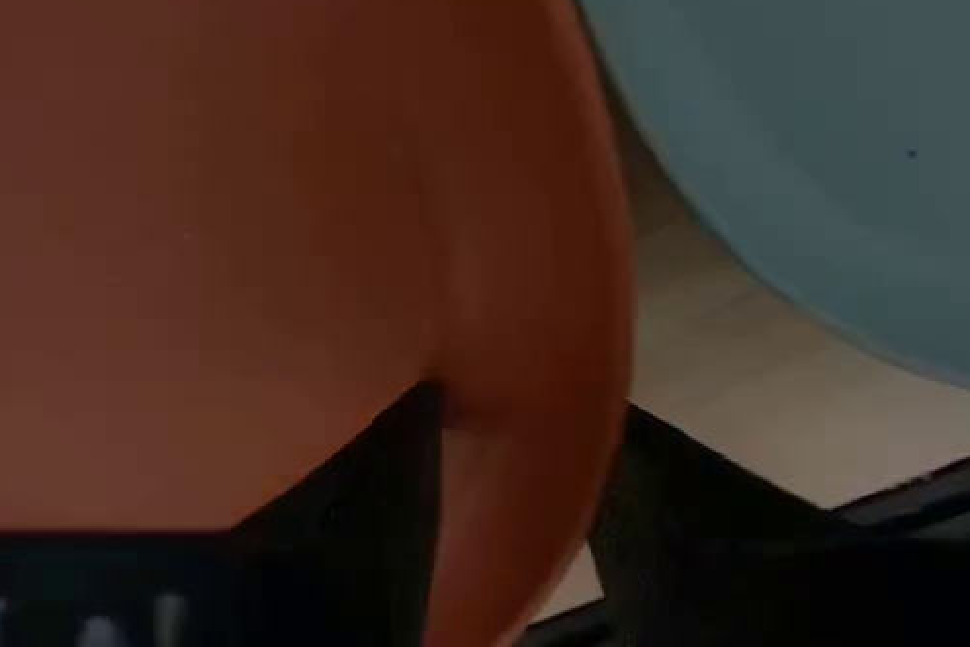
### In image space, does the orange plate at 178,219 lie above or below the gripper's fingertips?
above

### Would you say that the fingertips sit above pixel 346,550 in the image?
yes

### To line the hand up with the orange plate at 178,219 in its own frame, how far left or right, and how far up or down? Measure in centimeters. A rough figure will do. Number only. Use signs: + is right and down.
-6, -3

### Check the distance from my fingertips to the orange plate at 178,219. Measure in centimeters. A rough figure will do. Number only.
7

